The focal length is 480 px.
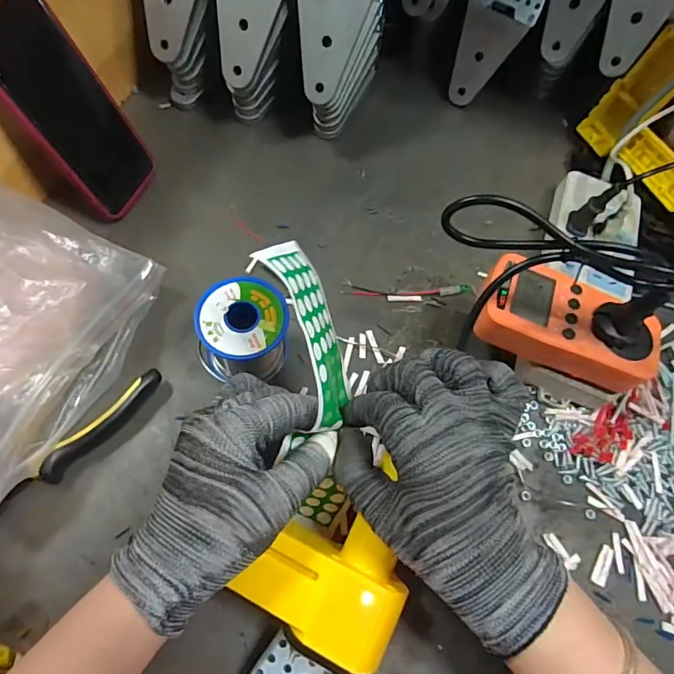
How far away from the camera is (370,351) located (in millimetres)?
405

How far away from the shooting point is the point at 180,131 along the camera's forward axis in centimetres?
49.6

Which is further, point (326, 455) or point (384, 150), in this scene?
point (384, 150)

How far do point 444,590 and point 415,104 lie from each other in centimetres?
48.4

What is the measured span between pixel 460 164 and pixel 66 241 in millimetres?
382

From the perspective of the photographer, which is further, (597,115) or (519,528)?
(597,115)

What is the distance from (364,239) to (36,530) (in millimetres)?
351

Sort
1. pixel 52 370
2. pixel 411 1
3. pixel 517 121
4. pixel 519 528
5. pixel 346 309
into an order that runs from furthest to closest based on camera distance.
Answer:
1. pixel 517 121
2. pixel 411 1
3. pixel 346 309
4. pixel 52 370
5. pixel 519 528

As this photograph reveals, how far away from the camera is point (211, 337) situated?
1.089ft

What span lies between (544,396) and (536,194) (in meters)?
0.224

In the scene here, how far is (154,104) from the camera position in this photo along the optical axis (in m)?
0.508

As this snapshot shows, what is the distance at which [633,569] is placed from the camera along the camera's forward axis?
0.347 metres

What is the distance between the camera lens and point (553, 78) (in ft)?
1.820

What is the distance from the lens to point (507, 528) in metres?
0.245

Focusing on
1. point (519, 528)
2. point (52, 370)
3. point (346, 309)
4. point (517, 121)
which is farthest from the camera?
point (517, 121)

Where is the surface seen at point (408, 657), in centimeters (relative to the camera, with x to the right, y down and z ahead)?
(4.6, 20.6, 30.9)

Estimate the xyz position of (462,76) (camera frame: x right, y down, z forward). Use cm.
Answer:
(13.8, -28.9, 53.2)

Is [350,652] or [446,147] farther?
[446,147]

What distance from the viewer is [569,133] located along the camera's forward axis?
54.1 centimetres

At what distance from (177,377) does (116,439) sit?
0.064m

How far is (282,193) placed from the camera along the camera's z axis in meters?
0.477

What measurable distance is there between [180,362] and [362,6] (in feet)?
1.120

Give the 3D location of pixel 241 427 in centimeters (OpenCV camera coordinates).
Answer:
(-5.0, 4.7, 24.8)
